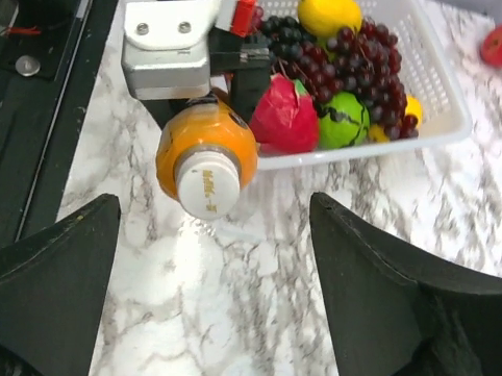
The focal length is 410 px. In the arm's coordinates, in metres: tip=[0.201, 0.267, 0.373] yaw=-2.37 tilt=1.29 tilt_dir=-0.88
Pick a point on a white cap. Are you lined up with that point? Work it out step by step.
White cap: at (207, 176)
Spot straight below the gripper: (148, 288)
Gap right in the picture ≈ 0.005 m
Gap up in the picture ≈ 0.024 m
Picture right, in the arm's axes = (cos(yaw), sin(yaw)) = (cos(-2.37), sin(-2.37)) = (-0.717, -0.697)
Picture up, in the arm's axes = (-sin(yaw), cos(yaw)) = (0.697, -0.717)
Move = gap right * picture right + gap up * picture up = 0.005 * (-0.717, -0.697) + 0.024 * (0.697, -0.717) = (0.013, -0.021) m
New position = tip + move = (0.201, 0.267) + (0.013, -0.021) = (0.214, 0.246) m
Length of the move = sqrt(0.013^2 + (-0.021)^2) = 0.025 m
Lined up (within 0.02 m)? 0.025 >= 0.02, so no
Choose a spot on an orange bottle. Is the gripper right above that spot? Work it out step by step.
Orange bottle: at (207, 150)
Spot straight below the gripper: (148, 288)
Gap right in the picture ≈ 0.007 m
Gap up in the picture ≈ 0.040 m
Picture right, in the arm's axes = (cos(yaw), sin(yaw)) = (cos(-2.37), sin(-2.37)) = (-0.717, -0.697)
Picture up, in the arm's axes = (-sin(yaw), cos(yaw)) = (0.697, -0.717)
Move = gap right * picture right + gap up * picture up = 0.007 * (-0.717, -0.697) + 0.040 * (0.697, -0.717) = (0.023, -0.034) m
New position = tip + move = (0.201, 0.267) + (0.023, -0.034) = (0.224, 0.233) m
Length of the move = sqrt(0.023^2 + (-0.034)^2) = 0.041 m
Lined up (within 0.02 m)? 0.041 >= 0.02, so no
